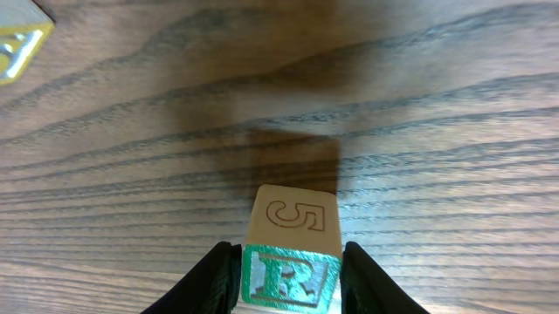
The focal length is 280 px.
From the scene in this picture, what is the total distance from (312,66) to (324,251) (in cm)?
5.5

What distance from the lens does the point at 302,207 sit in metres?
0.099

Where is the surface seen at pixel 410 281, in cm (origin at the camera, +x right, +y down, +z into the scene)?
(5.8, 5.5, 12.6)

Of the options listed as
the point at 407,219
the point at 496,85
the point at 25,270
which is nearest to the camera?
the point at 496,85

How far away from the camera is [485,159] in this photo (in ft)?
0.308

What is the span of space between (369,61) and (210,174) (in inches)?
2.71

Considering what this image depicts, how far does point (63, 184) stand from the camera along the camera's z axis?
12.1 cm

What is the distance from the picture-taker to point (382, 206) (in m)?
0.108

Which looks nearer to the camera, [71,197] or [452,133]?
[452,133]

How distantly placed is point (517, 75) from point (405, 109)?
31 mm

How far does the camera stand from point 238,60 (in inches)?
3.43

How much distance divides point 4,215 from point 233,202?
0.116 metres

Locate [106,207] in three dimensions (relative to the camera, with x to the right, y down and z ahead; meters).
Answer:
(-0.077, 0.022, 0.125)

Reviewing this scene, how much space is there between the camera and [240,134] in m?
0.100

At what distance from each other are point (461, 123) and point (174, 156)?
100 millimetres

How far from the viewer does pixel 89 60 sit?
9.2cm

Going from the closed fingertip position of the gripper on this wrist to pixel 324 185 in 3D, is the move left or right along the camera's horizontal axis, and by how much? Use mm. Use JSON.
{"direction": "right", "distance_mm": 17}

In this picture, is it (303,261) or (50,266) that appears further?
(50,266)

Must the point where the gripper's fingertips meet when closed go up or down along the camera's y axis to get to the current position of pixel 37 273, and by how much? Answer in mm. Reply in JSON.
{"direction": "down", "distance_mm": 31}

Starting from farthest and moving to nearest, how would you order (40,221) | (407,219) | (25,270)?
(25,270) → (40,221) → (407,219)

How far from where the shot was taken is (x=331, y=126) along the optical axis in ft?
0.310

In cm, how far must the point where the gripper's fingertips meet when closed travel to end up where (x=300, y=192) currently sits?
2.5

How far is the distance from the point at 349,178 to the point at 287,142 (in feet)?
0.087

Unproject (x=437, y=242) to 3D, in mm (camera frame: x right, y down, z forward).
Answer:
(63, 34, 114)

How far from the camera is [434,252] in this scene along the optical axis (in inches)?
4.58

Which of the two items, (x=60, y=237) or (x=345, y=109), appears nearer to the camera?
(x=345, y=109)

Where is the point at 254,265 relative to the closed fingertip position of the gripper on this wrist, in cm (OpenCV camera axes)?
(-0.7, -0.1, -1.0)
